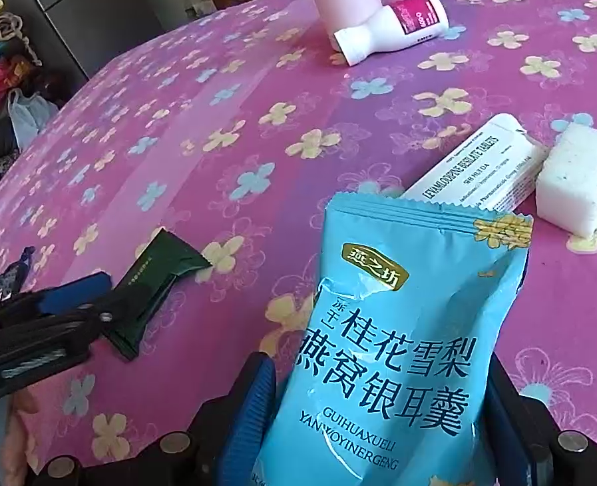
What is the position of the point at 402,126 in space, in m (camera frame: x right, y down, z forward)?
(0.077, -0.089, 0.294)

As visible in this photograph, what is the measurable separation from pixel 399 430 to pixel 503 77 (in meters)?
0.304

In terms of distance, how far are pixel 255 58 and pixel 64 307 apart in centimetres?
40.8

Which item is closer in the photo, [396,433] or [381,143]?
[396,433]

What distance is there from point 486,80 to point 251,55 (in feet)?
1.172

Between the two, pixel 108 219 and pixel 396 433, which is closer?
pixel 396 433

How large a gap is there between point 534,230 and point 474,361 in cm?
13.4

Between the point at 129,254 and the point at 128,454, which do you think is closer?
the point at 128,454

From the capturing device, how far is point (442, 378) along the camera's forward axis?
0.096 metres

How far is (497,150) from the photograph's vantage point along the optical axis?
0.213 meters

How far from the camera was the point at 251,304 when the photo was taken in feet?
0.808

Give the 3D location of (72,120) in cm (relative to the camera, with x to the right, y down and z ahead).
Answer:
(-53.9, -28.5, 83.2)

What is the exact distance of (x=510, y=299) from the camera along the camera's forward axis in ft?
0.344

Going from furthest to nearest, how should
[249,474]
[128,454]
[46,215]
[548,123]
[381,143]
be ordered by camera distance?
1. [46,215]
2. [381,143]
3. [548,123]
4. [128,454]
5. [249,474]

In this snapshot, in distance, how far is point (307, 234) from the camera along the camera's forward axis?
0.864ft

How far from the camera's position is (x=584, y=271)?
0.546 feet

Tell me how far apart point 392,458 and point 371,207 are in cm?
8.3

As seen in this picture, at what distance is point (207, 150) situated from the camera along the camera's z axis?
15.69 inches

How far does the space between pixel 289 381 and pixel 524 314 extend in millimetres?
125

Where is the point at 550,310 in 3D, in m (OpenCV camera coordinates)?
(0.117, 0.031, 0.164)

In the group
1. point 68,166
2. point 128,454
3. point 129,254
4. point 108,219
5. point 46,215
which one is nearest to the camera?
point 128,454

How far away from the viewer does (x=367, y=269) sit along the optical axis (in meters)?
0.126

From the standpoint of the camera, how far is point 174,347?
0.252m
